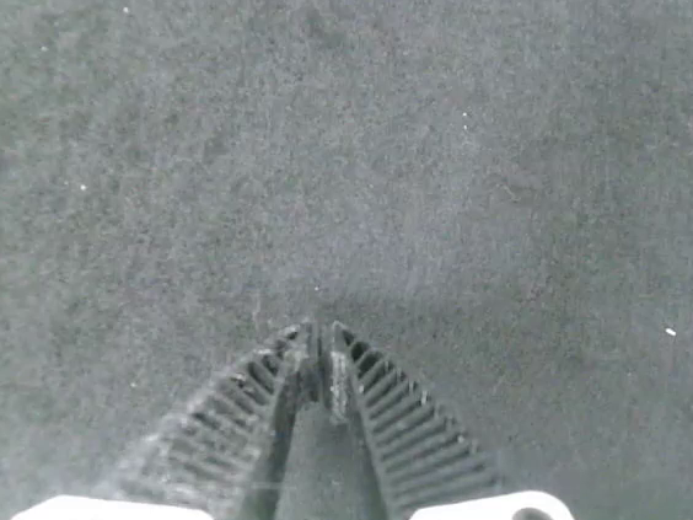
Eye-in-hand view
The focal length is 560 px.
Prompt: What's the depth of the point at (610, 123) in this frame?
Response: 0.156 m

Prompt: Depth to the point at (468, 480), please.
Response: 0.084 m

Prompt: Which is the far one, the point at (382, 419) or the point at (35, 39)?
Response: the point at (35, 39)

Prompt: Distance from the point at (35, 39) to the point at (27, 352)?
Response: 0.076 m

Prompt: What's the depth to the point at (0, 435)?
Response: 0.129 m

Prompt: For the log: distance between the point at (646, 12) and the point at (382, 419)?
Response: 0.141 m

